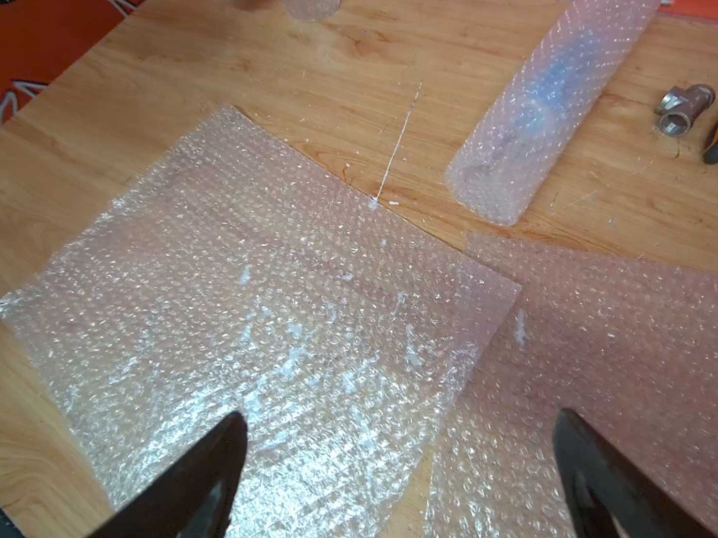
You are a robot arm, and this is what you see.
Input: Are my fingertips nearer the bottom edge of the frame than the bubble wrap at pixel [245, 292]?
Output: Yes
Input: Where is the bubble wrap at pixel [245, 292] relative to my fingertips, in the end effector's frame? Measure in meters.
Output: Left 0.148 m, down 0.087 m and forward 0.189 m
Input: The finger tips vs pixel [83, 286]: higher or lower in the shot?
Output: Lower
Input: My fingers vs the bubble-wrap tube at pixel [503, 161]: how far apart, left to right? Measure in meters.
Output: Right 0.080 m
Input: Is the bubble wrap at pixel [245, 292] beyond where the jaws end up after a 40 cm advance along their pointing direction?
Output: No
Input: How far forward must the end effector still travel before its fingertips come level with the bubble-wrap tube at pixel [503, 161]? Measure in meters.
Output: 0.201 m
